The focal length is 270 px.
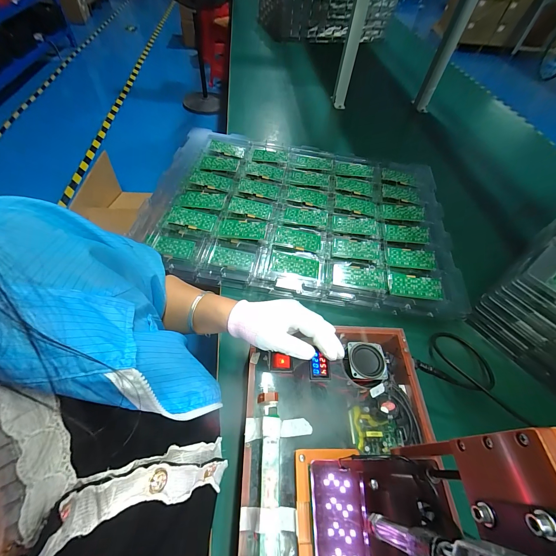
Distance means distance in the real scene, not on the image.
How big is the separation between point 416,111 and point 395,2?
686mm

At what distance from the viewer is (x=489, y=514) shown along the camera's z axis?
16.8 cm

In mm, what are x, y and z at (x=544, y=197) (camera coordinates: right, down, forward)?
(693, -210, 696)

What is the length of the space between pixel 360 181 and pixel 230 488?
672 millimetres

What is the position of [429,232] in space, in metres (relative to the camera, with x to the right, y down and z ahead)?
(0.330, -0.098, 0.582)

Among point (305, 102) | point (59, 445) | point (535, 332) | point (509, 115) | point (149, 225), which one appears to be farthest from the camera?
point (509, 115)

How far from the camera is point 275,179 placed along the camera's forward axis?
662mm

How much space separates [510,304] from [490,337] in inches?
3.38

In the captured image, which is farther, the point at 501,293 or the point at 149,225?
the point at 149,225

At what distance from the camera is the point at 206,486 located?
0.257 meters

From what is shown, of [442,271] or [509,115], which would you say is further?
[509,115]

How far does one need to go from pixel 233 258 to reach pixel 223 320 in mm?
200

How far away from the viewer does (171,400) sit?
239 millimetres

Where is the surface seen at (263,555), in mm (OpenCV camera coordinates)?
(-13, 251, 241)

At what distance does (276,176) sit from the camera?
2.189ft

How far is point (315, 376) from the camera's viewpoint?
0.363 meters

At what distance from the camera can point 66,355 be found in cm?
16.5

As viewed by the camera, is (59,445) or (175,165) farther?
(175,165)

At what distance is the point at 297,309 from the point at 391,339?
174 mm

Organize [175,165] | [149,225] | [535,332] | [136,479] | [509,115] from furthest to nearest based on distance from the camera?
1. [509,115]
2. [175,165]
3. [149,225]
4. [535,332]
5. [136,479]

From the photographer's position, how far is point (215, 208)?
1.918 feet

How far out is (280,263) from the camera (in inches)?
20.13

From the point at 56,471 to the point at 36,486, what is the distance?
1.0cm
